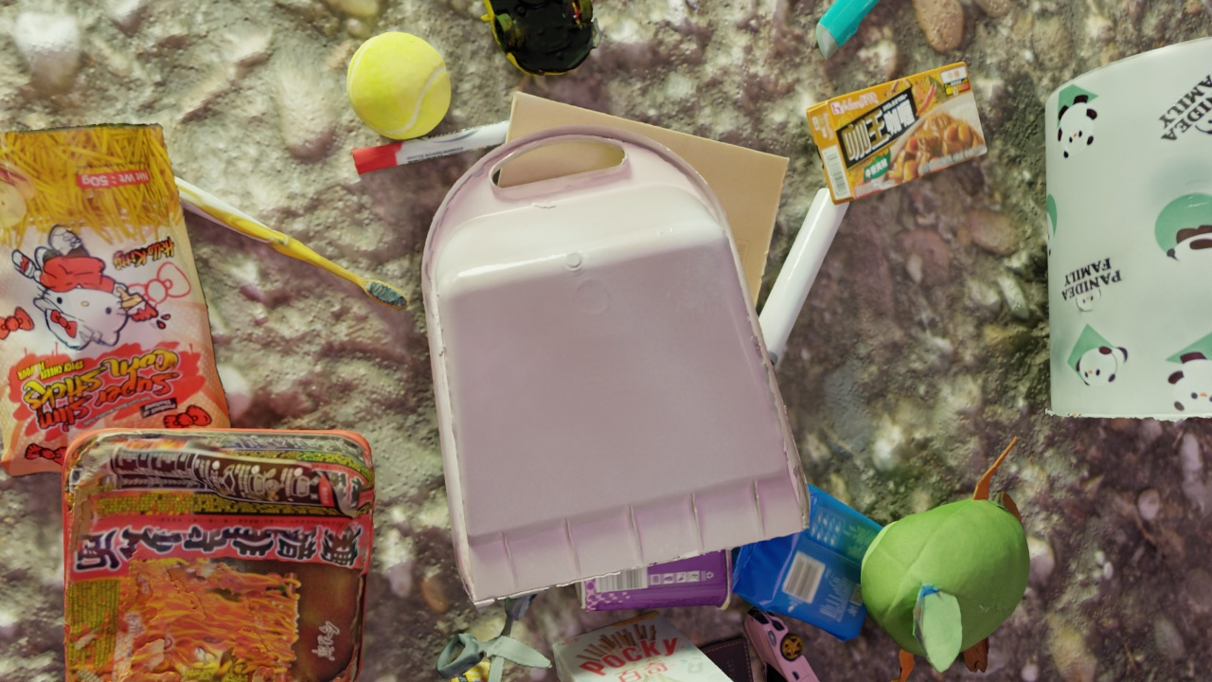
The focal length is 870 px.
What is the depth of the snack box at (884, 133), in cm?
66.2
